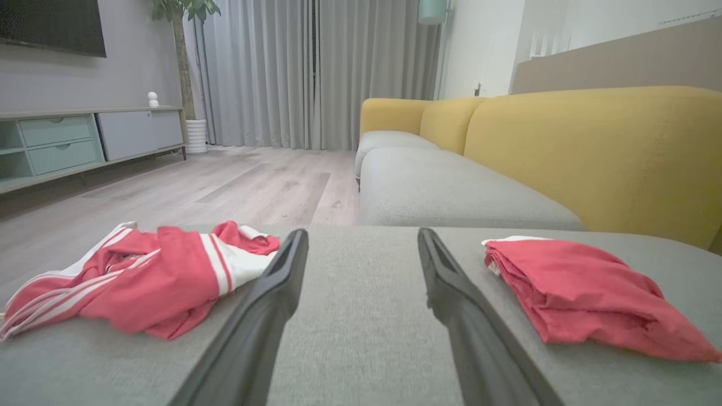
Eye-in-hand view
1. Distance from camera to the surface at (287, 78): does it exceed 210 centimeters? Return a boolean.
True
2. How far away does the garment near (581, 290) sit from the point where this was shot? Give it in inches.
9.4
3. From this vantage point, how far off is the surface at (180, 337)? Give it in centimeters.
23.9
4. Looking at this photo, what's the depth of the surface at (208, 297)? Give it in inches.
9.9
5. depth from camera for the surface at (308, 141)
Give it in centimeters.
377.5
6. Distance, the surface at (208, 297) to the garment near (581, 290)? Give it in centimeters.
33.6
